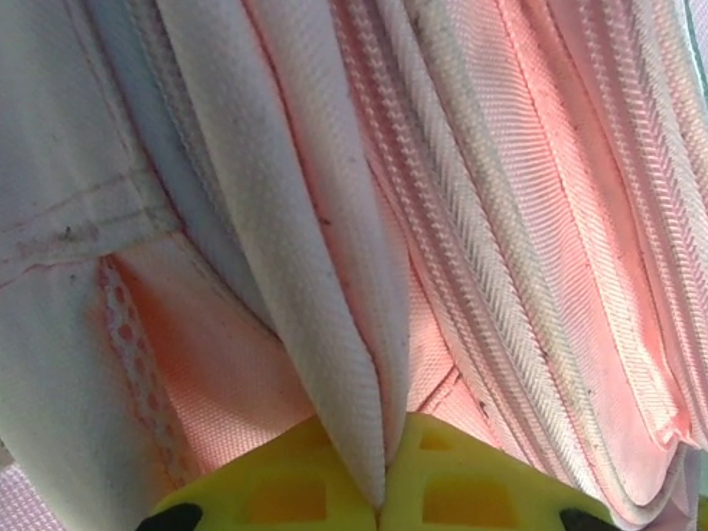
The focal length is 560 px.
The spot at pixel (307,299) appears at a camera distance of 0.07 meters.
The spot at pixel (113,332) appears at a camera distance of 0.09 meters.
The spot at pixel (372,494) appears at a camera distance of 0.07 meters.
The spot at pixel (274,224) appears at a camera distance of 0.07 meters.
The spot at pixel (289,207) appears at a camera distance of 0.07 meters.
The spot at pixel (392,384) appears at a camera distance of 0.08 meters.
